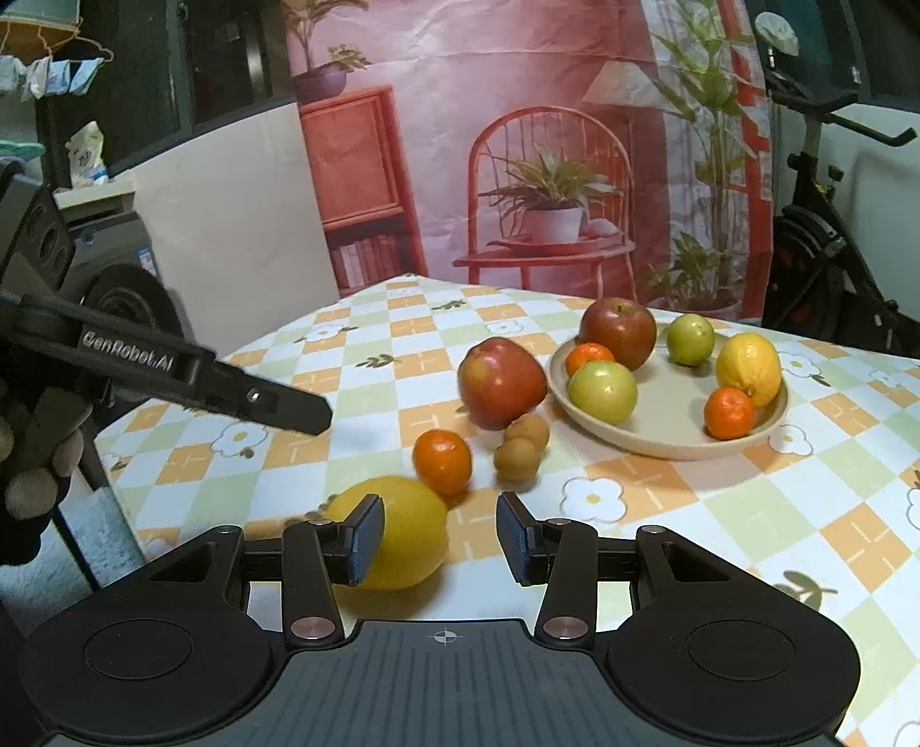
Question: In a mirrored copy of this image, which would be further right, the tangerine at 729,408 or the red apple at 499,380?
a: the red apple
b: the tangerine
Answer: a

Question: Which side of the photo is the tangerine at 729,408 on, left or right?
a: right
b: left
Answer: a

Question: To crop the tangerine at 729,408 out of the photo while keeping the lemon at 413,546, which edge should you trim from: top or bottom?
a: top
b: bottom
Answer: a

